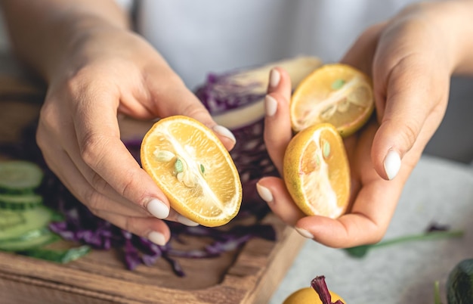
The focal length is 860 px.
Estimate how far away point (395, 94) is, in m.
0.436
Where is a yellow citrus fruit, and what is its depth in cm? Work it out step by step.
Pixel: (193, 170)
Opposite edges: (156, 122), (230, 219)
Size in pixels = sqrt((230 - 156)^2 + (219 - 122)^2) = 122 px
Actual size: about 6.0 cm
Depth = focal length * actual size / size in pixels = 860 * 6.0 / 122 = 42.3 cm
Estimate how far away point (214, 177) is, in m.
0.427
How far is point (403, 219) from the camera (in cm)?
56.7
